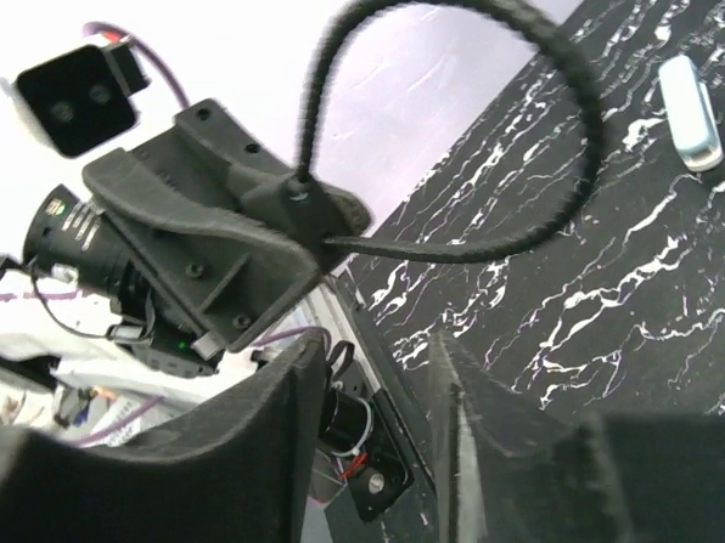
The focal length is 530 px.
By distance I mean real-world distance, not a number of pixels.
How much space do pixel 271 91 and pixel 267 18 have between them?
86 millimetres

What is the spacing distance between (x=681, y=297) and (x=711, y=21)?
322 millimetres

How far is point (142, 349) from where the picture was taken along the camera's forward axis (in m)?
0.375

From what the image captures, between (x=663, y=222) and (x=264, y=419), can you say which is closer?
(x=264, y=419)

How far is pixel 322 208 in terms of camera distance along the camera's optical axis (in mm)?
179

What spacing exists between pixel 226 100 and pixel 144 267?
49.4 centimetres

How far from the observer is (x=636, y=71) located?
1.836 ft

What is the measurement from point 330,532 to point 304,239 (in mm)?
460

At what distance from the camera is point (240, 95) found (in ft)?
2.251

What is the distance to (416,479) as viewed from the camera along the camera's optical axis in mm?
502

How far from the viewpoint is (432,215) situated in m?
0.700

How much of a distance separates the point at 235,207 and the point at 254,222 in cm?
6.4

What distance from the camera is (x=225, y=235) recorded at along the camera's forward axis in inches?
7.69

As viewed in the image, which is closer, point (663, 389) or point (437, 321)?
point (663, 389)

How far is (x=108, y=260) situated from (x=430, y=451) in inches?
13.42

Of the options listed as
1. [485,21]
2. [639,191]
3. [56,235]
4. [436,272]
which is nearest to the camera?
[56,235]

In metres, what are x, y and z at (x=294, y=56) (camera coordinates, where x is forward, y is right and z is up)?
(0.684, -0.085, 0.275)

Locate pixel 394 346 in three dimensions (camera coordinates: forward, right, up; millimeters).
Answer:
(623, 39, -89)

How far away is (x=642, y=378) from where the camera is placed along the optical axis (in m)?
0.388

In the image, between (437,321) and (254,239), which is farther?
(437,321)

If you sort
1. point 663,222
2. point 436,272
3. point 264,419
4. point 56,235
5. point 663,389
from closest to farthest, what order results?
point 264,419, point 56,235, point 663,389, point 663,222, point 436,272

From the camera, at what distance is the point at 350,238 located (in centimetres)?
18.1

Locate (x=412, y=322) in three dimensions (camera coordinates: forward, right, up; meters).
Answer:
(0.621, 0.060, -0.060)
